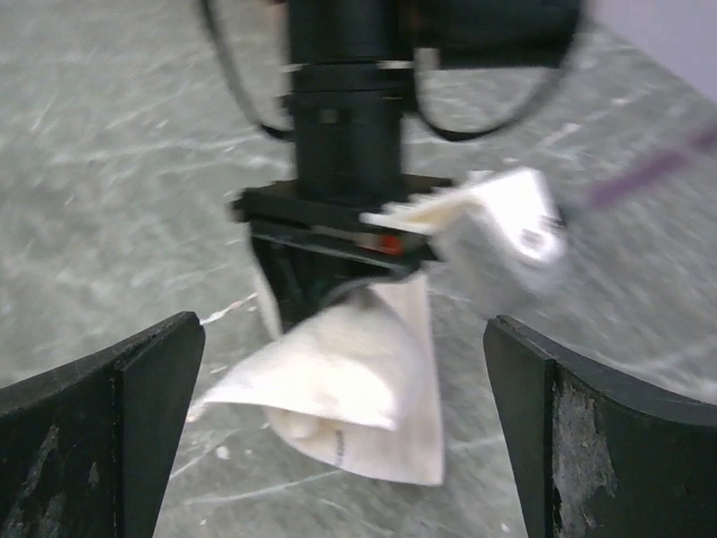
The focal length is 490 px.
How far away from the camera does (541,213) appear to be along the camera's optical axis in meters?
0.18

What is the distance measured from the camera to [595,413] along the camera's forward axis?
78 mm

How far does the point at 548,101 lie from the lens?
0.48 meters

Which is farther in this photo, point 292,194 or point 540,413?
point 292,194

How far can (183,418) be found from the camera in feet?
0.44

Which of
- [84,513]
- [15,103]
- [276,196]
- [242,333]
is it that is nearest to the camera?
[84,513]

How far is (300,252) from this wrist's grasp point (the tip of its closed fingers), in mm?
111

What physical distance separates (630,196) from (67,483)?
455mm

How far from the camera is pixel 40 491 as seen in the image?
0.08 metres

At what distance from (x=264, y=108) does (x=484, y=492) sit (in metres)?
0.36

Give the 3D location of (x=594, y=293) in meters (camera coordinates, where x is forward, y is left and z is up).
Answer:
(0.368, -0.180, -0.018)

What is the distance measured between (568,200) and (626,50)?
0.25 metres

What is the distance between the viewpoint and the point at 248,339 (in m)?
0.33

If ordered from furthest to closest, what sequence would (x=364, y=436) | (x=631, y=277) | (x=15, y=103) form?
(x=15, y=103) → (x=631, y=277) → (x=364, y=436)

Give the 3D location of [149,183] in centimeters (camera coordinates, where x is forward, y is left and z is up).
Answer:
(39.1, 16.9, 6.9)

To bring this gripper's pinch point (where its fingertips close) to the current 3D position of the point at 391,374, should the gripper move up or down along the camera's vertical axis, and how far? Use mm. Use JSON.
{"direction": "down", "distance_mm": 34}

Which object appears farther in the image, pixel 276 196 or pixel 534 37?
pixel 276 196

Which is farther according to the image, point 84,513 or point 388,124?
point 388,124

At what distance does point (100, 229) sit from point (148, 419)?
0.981 ft

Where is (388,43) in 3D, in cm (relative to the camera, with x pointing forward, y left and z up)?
(20.1, -1.2, 9.4)

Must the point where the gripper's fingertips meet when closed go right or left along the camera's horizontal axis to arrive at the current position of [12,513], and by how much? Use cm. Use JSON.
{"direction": "left", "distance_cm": 4.5}

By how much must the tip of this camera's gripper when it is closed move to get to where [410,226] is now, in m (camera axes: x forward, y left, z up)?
(0.041, -0.025, 0.034)

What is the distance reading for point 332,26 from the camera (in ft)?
0.64

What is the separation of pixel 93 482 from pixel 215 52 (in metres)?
0.47

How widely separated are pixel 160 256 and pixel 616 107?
45.0cm

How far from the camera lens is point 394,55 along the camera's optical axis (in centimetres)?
20.5

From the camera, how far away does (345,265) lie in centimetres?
23.5
